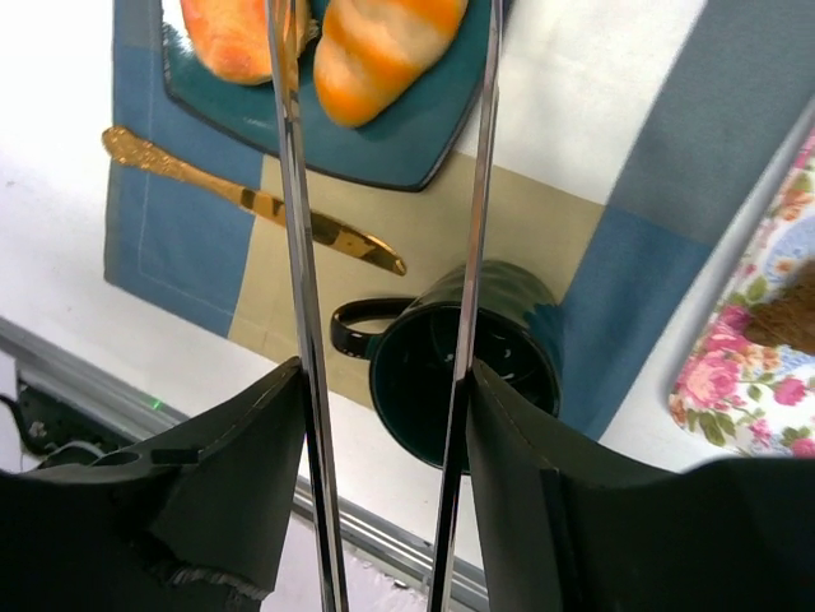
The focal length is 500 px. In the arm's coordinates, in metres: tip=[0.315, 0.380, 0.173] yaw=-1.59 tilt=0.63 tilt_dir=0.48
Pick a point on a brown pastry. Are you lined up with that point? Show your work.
Brown pastry: pixel (785, 319)
Where the gripper would land if it went straight down: (448, 299)
Error right in the image ≈ 0.144 m
Error up in the image ≈ -0.012 m
Image right, in the arm's axes = (cos(yaw), sin(yaw)) = (cos(-1.59), sin(-1.59)) = (-0.019, -1.000)
Image up, in the arm's axes = (-sin(yaw), cos(yaw)) = (1.000, -0.019)
Move = error right × image right + error up × image up = 0.144 × (-0.019, -1.000) + (-0.012) × (1.000, -0.019) = (-0.015, -0.144) m
Target = tip + move = (0.315, 0.380) + (-0.015, -0.144) = (0.300, 0.236) m
Length of the move = √((-0.015)² + (-0.144)²) = 0.145 m
Lined up (within 0.02 m)? 0.145 ≥ 0.02, so no
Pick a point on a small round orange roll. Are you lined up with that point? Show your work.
Small round orange roll: pixel (377, 45)
Where the gripper would land if it went straight down: (448, 299)
Error right in the image ≈ -0.046 m
Error up in the image ≈ 0.104 m
Image right, in the arm's axes = (cos(yaw), sin(yaw)) = (cos(-1.59), sin(-1.59)) = (-0.019, -1.000)
Image up, in the arm's axes = (-sin(yaw), cos(yaw)) = (1.000, -0.019)
Move = error right × image right + error up × image up = -0.046 × (-0.019, -1.000) + 0.104 × (1.000, -0.019) = (0.105, 0.044) m
Target = tip + move = (0.315, 0.380) + (0.105, 0.044) = (0.420, 0.424) m
Length of the move = √(0.105² + 0.044²) = 0.114 m
Lined up (within 0.02 m)? 0.114 ≥ 0.02, so no
